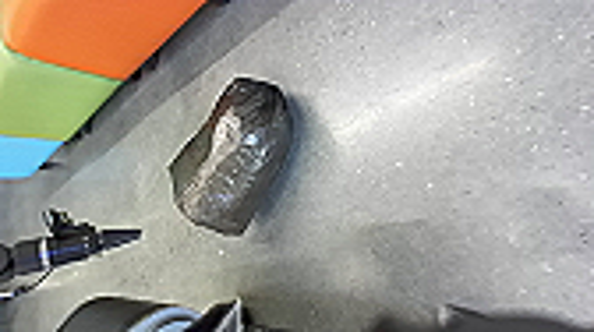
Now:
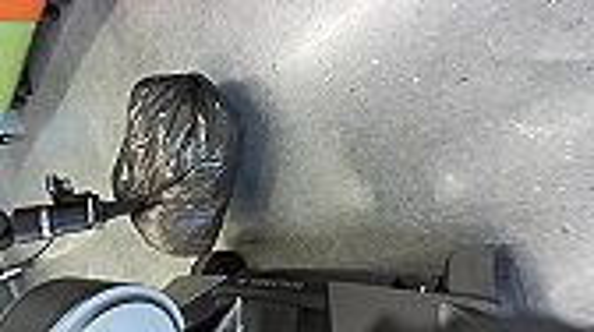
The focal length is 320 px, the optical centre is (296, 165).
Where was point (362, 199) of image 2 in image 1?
[374, 276]
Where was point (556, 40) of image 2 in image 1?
[537, 176]
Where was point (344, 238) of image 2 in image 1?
[352, 310]
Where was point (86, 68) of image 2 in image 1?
[150, 122]
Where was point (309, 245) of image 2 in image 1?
[318, 311]
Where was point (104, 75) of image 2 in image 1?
[164, 131]
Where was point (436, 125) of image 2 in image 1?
[443, 223]
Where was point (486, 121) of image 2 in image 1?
[482, 227]
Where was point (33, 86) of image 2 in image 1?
[93, 128]
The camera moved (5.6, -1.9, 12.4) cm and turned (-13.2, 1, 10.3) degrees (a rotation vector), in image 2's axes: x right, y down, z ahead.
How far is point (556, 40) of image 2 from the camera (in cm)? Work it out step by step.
Match in image 1: (537, 176)
Lens distortion: small
With the camera's turn undone = (537, 176) rotated by (13.2, -1, -10.3) degrees = (528, 58)
Parallax in x = 528 − 556 = -28 px
Pixels from centre = 528 − 296 = 232 px
Depth = (focal length × move right − pixels from centre × move ahead) / parallax = (320 × 5.6 − 232 × 12.4) / (-28) = (1792 − 2876.8) / (-28) = -1084.8 / (-28) = 38.7 cm
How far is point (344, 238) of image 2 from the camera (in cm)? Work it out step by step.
Match in image 1: (352, 310)
Lens distortion: small
With the camera's turn undone = (352, 310) rotated by (13.2, -1, -10.3) degrees = (360, 218)
Parallax in y = 218 − 238 = -20 px
Pixels from centre = 218 − 165 = 53 px
Depth = (focal length × move down − pixels from centre × move ahead) / parallax = (320 × (-1.9) − 53 × 12.4) / (-20) = (-608 − 657.2) / (-20) = -1265.2 / (-20) = 63.3 cm
